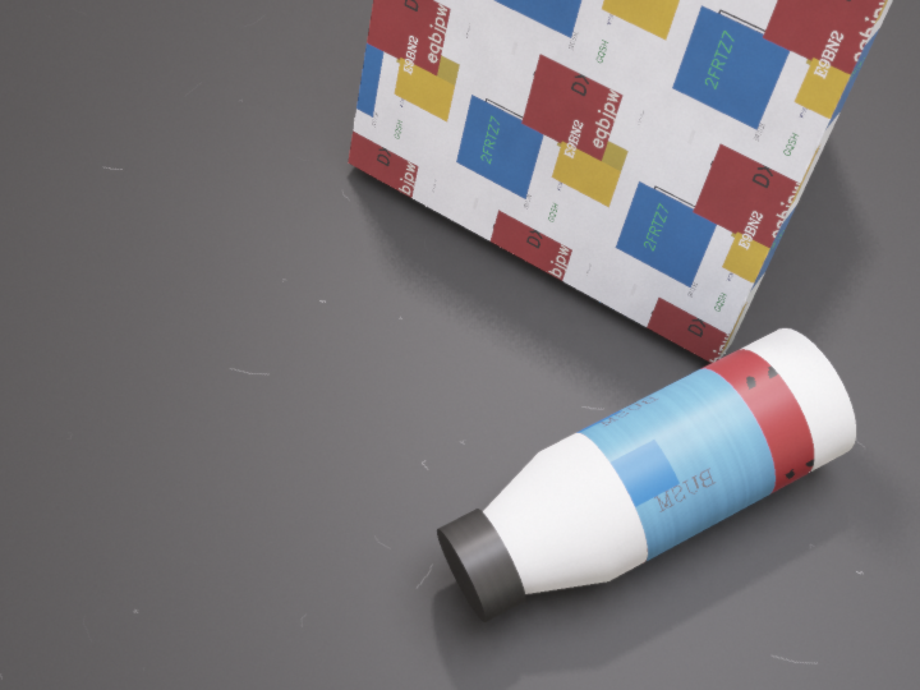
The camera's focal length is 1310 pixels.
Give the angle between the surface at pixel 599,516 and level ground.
26°
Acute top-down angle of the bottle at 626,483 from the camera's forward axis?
63°
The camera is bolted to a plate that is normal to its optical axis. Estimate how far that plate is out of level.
28°
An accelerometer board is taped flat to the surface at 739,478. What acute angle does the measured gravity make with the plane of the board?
38°
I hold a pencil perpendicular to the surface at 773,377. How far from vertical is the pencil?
8°
